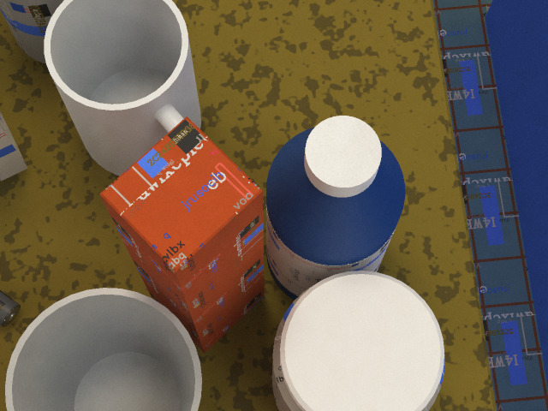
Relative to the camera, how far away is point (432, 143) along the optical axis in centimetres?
59.4

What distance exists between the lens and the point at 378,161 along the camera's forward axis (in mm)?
419

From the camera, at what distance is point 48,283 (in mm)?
570

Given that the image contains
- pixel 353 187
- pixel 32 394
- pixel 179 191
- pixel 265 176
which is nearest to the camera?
pixel 179 191

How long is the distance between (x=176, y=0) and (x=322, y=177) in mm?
240

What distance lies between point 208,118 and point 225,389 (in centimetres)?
15.0

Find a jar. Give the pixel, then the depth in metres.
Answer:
(358, 348), 0.460 metres

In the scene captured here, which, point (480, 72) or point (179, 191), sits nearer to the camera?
point (179, 191)

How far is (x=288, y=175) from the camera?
0.451 meters

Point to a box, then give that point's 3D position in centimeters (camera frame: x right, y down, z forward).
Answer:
(193, 231), at (-2.9, 0.9, 38.4)

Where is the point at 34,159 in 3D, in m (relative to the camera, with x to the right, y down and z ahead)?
(-0.132, -0.025, 0.590)

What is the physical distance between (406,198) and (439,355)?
14.3 centimetres

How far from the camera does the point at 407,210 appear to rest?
1.912 feet

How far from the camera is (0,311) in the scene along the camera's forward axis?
55.1 centimetres

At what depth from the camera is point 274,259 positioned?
0.526 metres

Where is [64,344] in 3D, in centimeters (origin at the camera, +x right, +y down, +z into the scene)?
(-10.0, 6.6, 51.0)

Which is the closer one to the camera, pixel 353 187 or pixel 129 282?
pixel 353 187

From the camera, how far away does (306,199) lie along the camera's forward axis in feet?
1.451

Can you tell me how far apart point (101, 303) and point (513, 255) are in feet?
3.113
